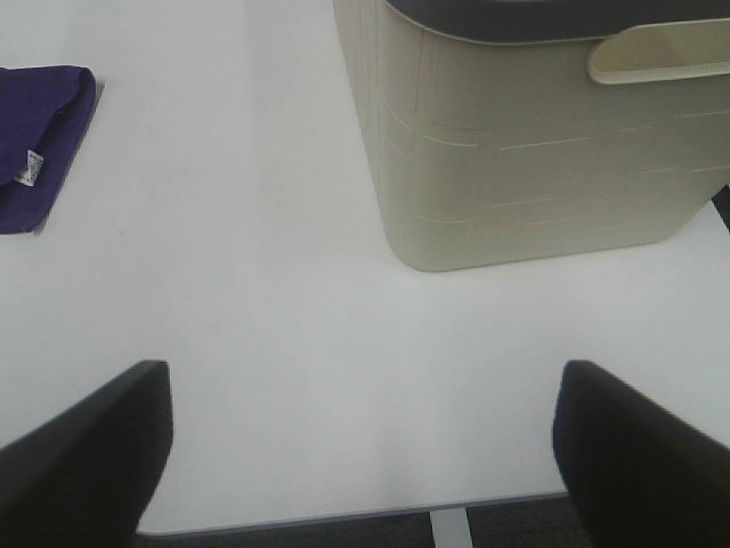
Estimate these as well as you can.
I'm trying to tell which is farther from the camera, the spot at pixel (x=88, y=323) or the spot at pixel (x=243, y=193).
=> The spot at pixel (x=243, y=193).
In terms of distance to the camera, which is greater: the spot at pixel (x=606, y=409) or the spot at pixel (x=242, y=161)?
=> The spot at pixel (x=242, y=161).
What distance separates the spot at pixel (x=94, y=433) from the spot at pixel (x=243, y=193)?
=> About 35.0 cm.
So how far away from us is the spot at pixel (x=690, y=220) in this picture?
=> About 42.1 cm.
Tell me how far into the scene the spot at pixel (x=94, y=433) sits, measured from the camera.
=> About 8.7 cm.
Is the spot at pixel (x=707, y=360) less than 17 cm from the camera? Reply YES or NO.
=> NO.
